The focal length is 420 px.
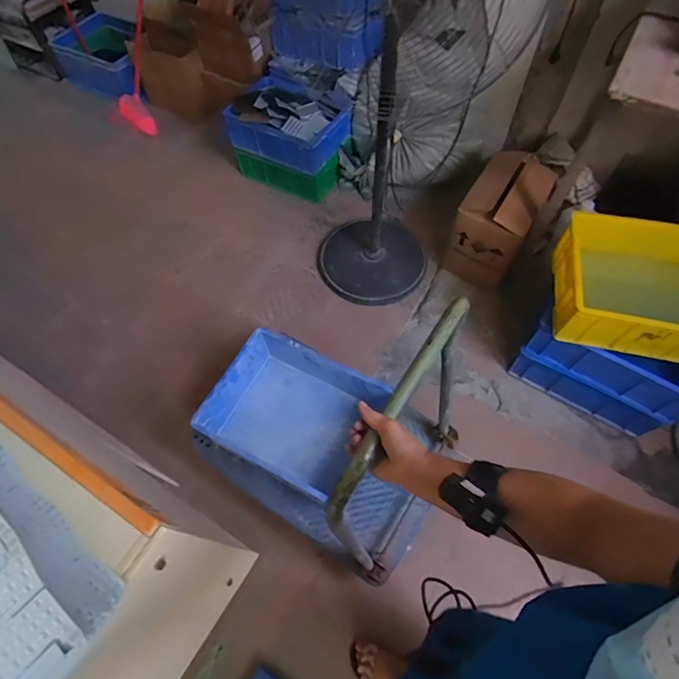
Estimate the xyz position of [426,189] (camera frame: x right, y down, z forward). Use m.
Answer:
(0.393, -0.676, 1.898)

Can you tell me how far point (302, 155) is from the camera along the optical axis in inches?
73.55

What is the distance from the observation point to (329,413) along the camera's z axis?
1324 mm

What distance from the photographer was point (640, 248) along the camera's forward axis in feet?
3.954

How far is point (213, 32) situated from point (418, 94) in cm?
115.0

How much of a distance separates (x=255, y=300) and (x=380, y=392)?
809mm

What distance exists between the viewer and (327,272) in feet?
5.896

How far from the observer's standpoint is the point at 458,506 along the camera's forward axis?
475mm

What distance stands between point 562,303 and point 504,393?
454mm

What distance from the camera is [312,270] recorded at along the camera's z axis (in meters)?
1.852

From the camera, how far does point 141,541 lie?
36.6cm

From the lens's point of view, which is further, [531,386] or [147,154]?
[147,154]

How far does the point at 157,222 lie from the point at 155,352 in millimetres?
782

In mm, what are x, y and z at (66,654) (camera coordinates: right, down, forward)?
(-184, 213, 284)

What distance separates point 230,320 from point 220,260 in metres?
0.318

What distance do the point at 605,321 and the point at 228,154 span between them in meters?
2.120

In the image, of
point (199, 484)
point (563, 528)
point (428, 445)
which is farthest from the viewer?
point (199, 484)

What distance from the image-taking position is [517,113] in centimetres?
176.3

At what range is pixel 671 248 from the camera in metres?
1.158

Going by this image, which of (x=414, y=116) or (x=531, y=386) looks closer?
(x=531, y=386)

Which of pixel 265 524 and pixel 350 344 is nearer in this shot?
pixel 265 524

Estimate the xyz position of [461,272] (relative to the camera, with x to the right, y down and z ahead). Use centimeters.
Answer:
(49.1, -27.0, 169.9)

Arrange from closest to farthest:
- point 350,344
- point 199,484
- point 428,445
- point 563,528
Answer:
point 563,528 < point 428,445 < point 199,484 < point 350,344
